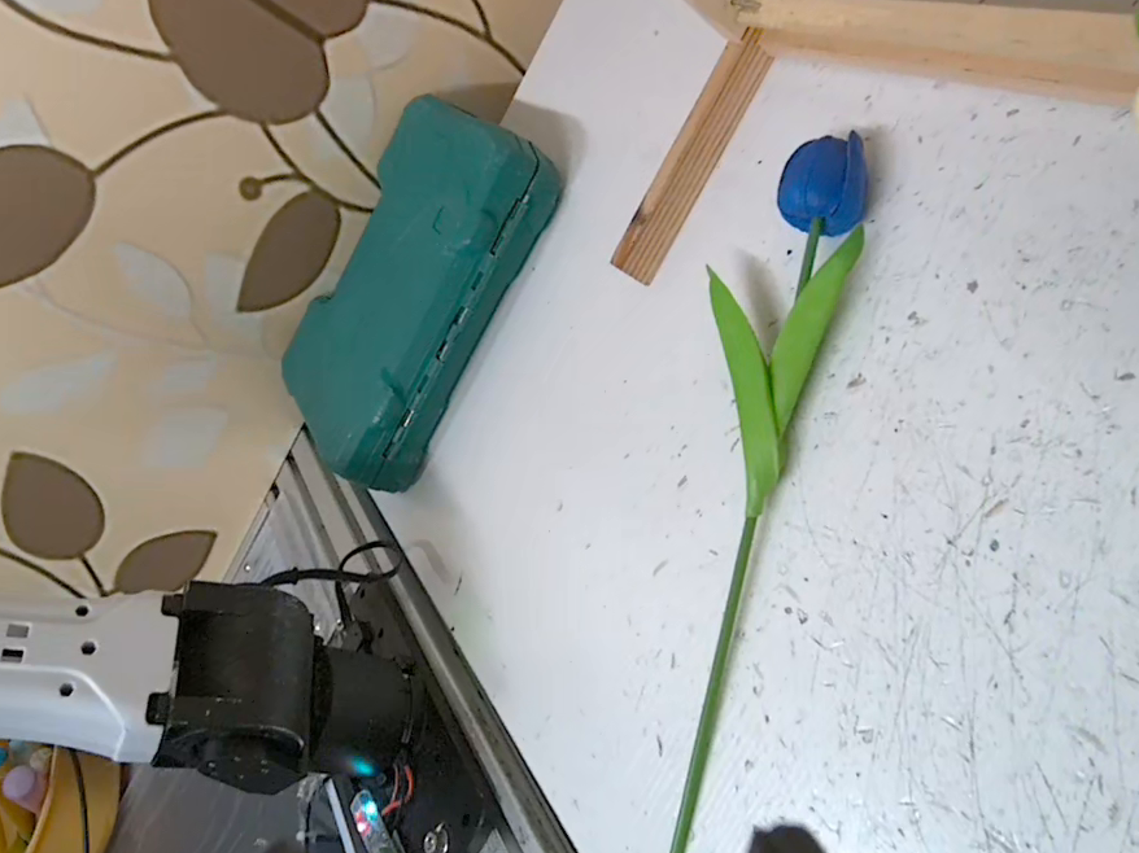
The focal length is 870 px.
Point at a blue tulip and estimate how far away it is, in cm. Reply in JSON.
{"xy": [821, 195], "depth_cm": 37.2}
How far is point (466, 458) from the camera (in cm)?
56.1
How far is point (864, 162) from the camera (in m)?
0.374
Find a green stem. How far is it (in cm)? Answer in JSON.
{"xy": [708, 713], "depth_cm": 36.1}
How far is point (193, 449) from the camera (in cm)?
73.7
